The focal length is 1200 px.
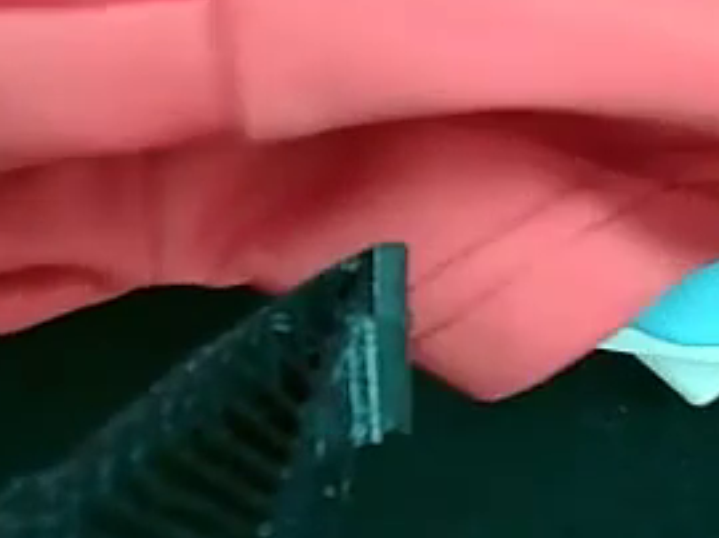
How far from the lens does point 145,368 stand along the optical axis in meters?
0.252

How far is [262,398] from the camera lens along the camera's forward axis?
0.109 meters

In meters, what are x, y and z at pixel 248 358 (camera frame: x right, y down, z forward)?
(-0.010, 0.008, 0.111)

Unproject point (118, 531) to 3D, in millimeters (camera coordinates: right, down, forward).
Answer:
(-17, 19, 93)

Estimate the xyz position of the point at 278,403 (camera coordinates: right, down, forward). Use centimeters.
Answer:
(-0.7, 1.2, 10.9)

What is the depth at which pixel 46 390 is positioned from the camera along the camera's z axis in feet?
0.841

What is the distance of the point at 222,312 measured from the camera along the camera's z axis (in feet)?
0.794

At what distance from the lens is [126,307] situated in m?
0.243

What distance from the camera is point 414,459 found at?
10.19 inches

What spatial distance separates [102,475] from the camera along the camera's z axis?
97 mm

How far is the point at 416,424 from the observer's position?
25.4cm

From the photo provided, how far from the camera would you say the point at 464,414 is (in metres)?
0.251
